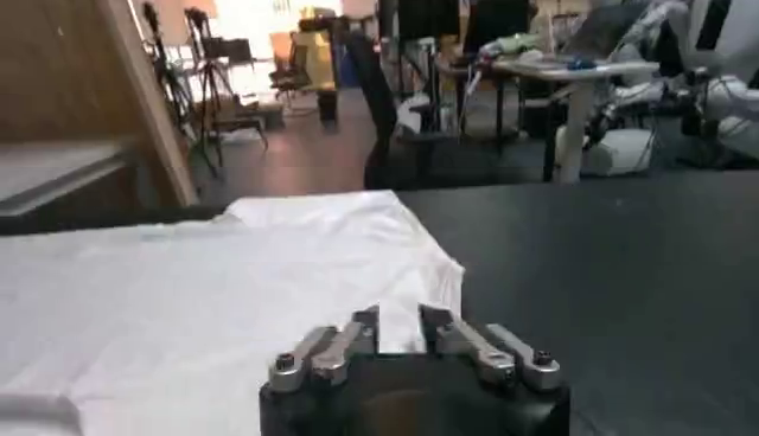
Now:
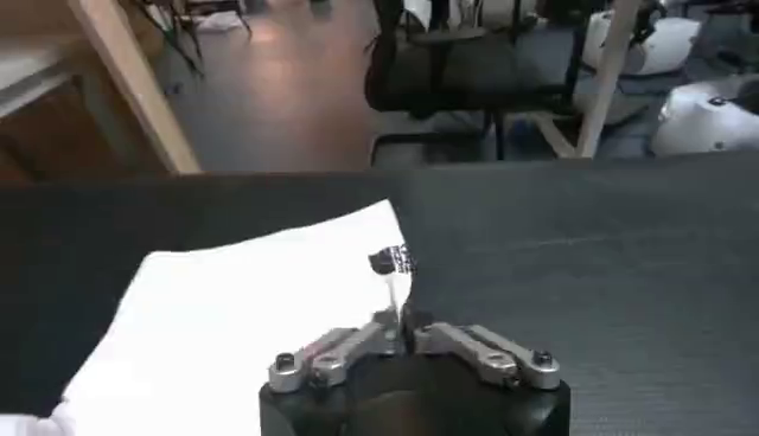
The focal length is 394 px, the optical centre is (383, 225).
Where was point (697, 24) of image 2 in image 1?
[651, 133]
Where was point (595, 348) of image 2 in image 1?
[478, 269]
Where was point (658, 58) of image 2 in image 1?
[622, 161]
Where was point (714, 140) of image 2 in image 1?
hidden
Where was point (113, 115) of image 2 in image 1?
[153, 195]
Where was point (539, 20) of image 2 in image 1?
[520, 134]
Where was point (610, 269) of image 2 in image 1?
[497, 237]
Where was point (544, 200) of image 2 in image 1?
[465, 208]
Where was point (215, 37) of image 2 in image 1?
[236, 148]
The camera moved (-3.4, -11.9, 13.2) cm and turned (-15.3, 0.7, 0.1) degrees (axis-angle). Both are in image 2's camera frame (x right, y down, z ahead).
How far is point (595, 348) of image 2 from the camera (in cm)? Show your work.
Match in image 1: (478, 269)
Lens distortion: small
With the camera's turn undone = (478, 269) rotated by (15.3, -0.7, -0.1) degrees = (473, 163)
Parallax in y = 163 − 348 = -185 px
Pixels from centre = 163 − 225 = -62 px
Depth = (focal length × move down − pixels from centre × move ahead) / parallax = (394 × (-11.9) − (-62) × 13.2) / (-185) = (-4688.6 − (-818.4)) / (-185) = -3870.2 / (-185) = 20.9 cm
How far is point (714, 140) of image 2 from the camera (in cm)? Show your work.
Match in image 1: hidden, so can't triangulate
Estimated depth ≈ 136.5 cm
